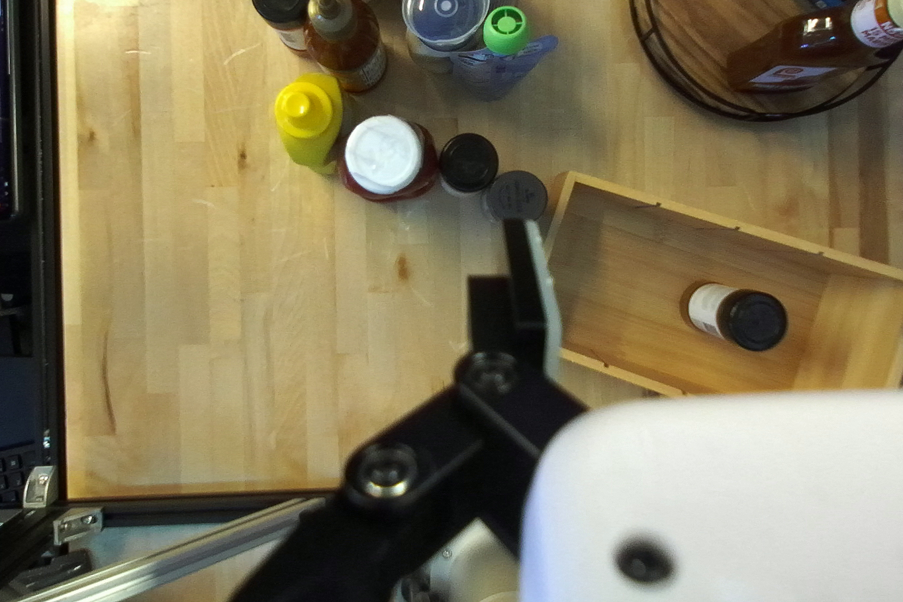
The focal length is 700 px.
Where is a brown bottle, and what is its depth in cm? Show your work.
Location: (341, 32)
Edges: (320, 64), (373, 12)
Size in pixels = √((373 - 320)² + (64 - 12)²) = 74 px
Actual size ≈ 5.4 cm
Depth = focal length · actual size / size in pixels = 700 · 5.4 / 74 = 51.1 cm
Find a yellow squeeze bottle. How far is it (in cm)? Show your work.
Location: (310, 99)
Edges: (301, 164), (313, 73)
Size in pixels = √((313 - 301)² + (164 - 73)²) = 92 px
Actual size ≈ 6.8 cm
Depth = focal length · actual size / size in pixels = 700 · 6.8 / 92 = 51.7 cm
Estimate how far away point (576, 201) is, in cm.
61.9
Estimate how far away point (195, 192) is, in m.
0.621
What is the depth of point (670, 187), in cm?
63.0
